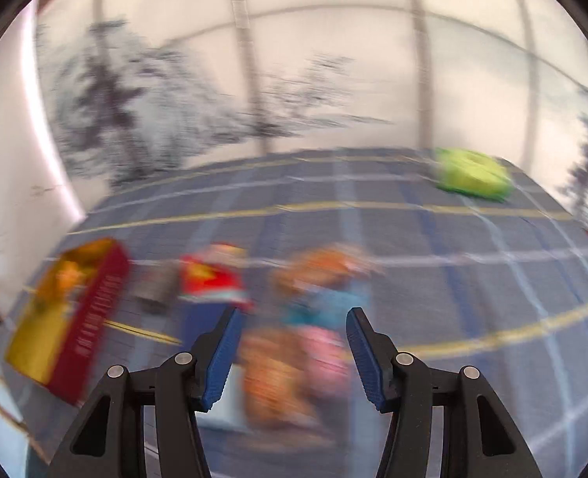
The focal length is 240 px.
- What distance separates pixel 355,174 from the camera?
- roughly 16.9 inches
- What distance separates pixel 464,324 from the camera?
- roughly 6.4 inches
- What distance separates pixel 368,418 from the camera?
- roughly 4.9 inches
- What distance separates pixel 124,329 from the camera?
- roughly 8.1 inches
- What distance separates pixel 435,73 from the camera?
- roughly 18.9 inches
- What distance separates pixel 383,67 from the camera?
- roughly 20.1 inches
